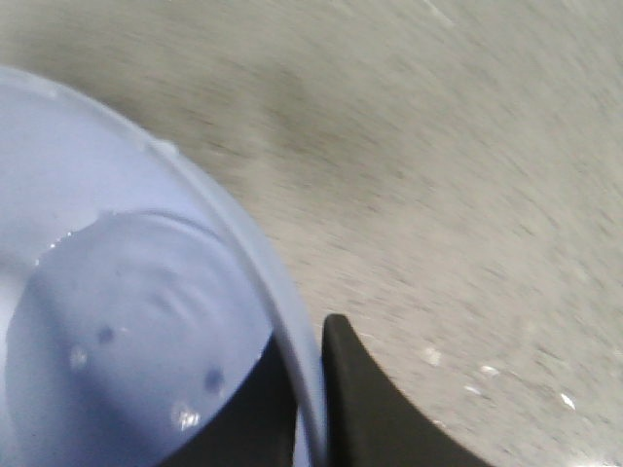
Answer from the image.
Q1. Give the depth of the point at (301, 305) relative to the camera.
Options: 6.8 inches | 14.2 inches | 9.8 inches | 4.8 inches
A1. 9.8 inches

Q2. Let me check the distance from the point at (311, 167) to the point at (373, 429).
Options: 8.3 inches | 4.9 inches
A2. 8.3 inches

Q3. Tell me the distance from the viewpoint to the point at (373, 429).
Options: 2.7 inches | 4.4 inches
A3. 2.7 inches

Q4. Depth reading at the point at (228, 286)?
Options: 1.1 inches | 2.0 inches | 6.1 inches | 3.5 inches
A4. 6.1 inches

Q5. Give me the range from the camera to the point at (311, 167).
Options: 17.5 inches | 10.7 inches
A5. 10.7 inches

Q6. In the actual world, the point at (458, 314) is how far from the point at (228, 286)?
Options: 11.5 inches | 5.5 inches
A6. 5.5 inches

